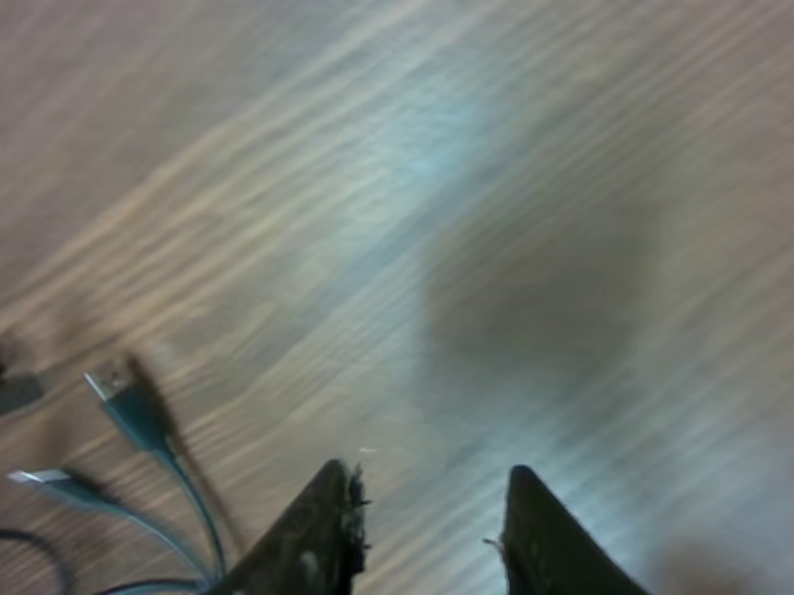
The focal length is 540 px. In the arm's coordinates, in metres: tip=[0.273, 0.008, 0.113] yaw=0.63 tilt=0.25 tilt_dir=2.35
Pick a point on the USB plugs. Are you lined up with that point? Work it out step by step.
USB plugs: pixel (113, 384)
Where the gripper would land: (453, 327)
Gap right in the picture ≈ -0.147 m
Gap up in the picture ≈ -0.028 m
Picture right, in the arm's axes = (cos(yaw), sin(yaw)) = (cos(0.63), sin(0.63)) = (0.808, 0.589)
Picture up, in the arm's axes = (-sin(yaw), cos(yaw)) = (-0.589, 0.808)
Move = gap right * picture right + gap up * picture up = -0.147 * (0.808, 0.589) + (-0.028) * (-0.589, 0.808) = (-0.102, -0.109) m
Target = tip + move = (0.273, 0.008) + (-0.102, -0.109) = (0.171, -0.101) m
Distance to move = sqrt((-0.102)^2 + (-0.109)^2) = 0.149 m
Lined up (within 0.02 m)? 0.149 >= 0.02, so no
